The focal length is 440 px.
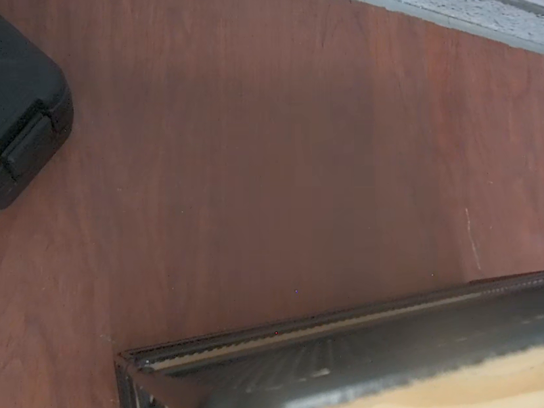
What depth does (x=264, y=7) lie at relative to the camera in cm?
38.4

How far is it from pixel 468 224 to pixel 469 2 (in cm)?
19.8

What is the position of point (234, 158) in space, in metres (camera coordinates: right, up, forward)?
(-0.028, 0.030, 0.337)

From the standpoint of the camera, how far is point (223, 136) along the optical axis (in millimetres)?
337

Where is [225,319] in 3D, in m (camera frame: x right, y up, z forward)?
(-0.033, -0.077, 0.302)

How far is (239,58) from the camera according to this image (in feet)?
1.19

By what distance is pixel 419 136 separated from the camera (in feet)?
1.35

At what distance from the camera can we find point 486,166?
1.425 feet

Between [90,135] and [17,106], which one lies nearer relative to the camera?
[17,106]

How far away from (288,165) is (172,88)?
101mm

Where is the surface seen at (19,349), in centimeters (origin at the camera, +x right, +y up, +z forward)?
(-15.1, -8.2, 25.2)

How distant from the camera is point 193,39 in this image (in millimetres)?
350

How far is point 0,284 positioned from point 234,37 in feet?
0.78

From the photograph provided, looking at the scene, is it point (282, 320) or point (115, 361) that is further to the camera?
point (282, 320)

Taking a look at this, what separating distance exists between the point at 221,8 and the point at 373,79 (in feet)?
0.46

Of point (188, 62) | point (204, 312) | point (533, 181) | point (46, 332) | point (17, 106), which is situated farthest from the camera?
point (533, 181)

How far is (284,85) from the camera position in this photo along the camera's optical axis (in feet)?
1.22

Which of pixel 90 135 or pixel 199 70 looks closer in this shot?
pixel 90 135

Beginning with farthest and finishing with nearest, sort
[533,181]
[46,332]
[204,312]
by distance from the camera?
[533,181] > [204,312] > [46,332]

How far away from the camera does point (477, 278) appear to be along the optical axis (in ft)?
1.30

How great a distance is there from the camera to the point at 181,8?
35.3 cm

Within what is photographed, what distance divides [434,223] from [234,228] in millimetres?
185
